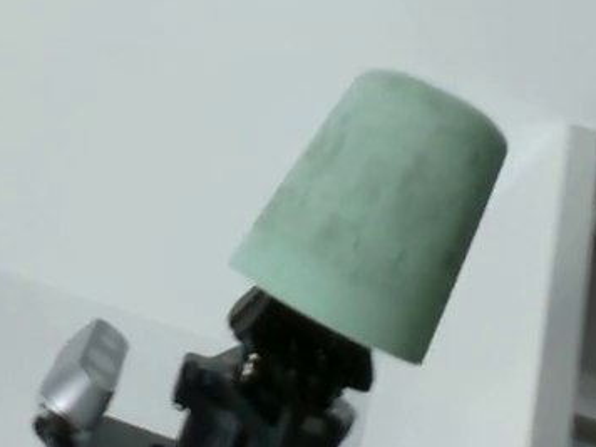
distance from camera to the spot at pixel (466,24) (mm)? No need to be exact.

931 millimeters

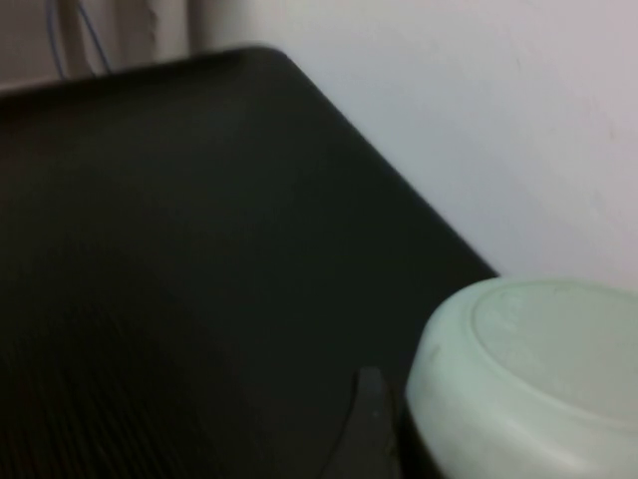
distance from camera to the spot at pixel (636,139) (mm)? No need to be exact.

312 millimeters

